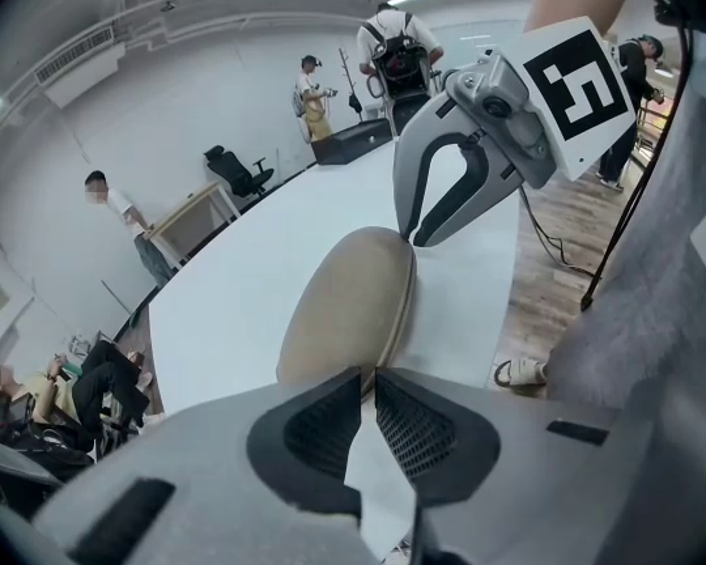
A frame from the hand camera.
Point (x=327, y=198) appears at a camera distance of 0.381 metres.
Point (x=327, y=198) lies at a distance from point (x=216, y=285) of about 0.266 metres.
The estimated distance from point (x=456, y=323) to point (x=368, y=445) is 0.113 metres.
Measured from the camera, point (x=216, y=285) is 0.307 metres away.
Between point (x=368, y=445) and point (x=264, y=221), the lens is nearest to point (x=368, y=445).
The camera's distance to point (x=217, y=301) comes out to 0.277 metres.
Measured from the camera, point (x=456, y=323) is 0.148 metres away.
